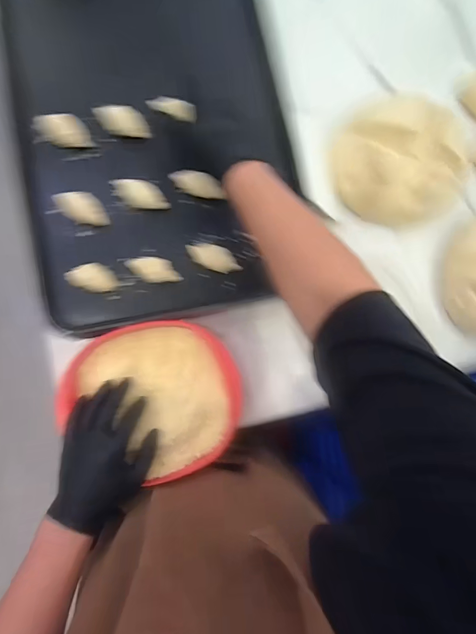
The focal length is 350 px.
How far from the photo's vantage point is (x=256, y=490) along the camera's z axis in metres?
0.42

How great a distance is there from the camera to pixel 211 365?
1.676 ft

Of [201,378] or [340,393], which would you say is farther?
[201,378]

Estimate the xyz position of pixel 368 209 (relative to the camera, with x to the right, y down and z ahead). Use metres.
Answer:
(0.222, -0.185, 0.613)

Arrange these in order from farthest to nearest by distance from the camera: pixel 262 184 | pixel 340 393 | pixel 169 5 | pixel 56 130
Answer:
pixel 169 5 → pixel 56 130 → pixel 262 184 → pixel 340 393

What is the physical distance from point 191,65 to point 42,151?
280mm

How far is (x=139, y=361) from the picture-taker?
48.9cm

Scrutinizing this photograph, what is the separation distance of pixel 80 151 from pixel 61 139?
0.03m

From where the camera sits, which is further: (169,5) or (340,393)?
(169,5)

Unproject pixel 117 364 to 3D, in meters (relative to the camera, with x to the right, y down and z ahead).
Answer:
(-0.167, 0.065, 0.480)

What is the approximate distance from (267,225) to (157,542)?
339mm

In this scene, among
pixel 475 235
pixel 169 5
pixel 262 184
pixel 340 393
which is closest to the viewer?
pixel 340 393

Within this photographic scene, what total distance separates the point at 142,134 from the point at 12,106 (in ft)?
0.58

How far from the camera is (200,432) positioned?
50.0cm

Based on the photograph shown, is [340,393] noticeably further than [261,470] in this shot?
No

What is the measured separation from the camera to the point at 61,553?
15.55 inches

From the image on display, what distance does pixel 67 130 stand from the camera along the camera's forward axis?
1.615 feet

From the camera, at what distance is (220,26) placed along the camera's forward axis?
22.29 inches

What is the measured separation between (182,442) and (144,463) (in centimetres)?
6.4

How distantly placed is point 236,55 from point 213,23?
5.7 centimetres

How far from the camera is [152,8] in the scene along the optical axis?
0.53m

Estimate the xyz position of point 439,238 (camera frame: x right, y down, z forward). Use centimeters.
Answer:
(34.6, -13.6, 62.2)

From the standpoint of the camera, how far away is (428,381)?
10.29 inches
